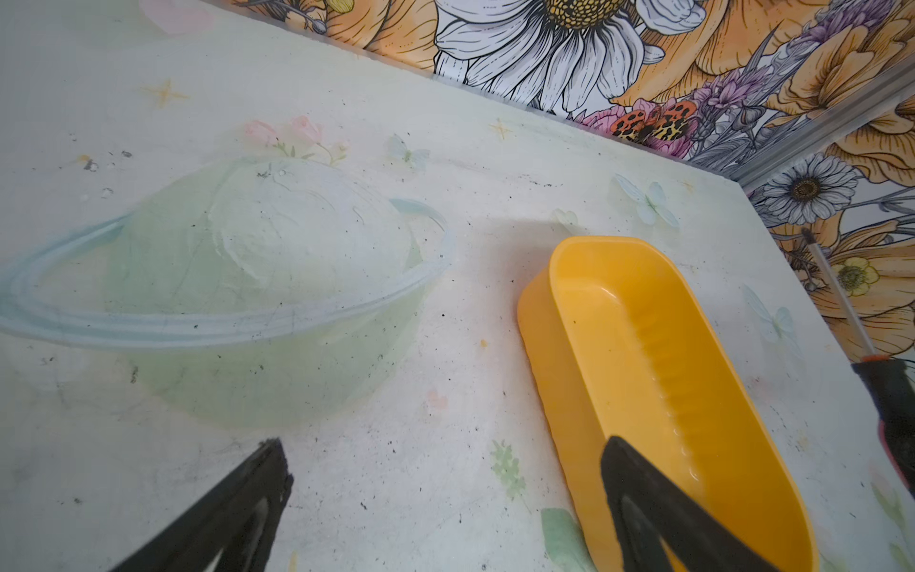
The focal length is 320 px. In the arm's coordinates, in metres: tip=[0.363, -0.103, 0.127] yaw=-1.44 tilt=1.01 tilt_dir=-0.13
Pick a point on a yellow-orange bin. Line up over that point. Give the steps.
Yellow-orange bin: at (634, 370)
Where the gripper would land: (375, 461)
Error right in the image ~ 0.244 m
Error up in the image ~ 0.073 m
Image right, in the arm's axes = (cos(yaw), sin(yaw)) = (cos(-1.44), sin(-1.44)) = (0.130, -0.991)
Image up, in the arm's axes = (-sin(yaw), cos(yaw)) = (0.991, 0.130)
Move = error right * image right + error up * image up = 0.244 * (0.130, -0.991) + 0.073 * (0.991, 0.130) = (0.104, -0.232) m
New position = tip + move = (0.363, -0.103) + (0.104, -0.232) = (0.467, -0.335) m
Length of the move = sqrt(0.104**2 + (-0.232)**2) = 0.254 m
Lined up before moving (within 0.02 m)? 0.254 >= 0.02, so no
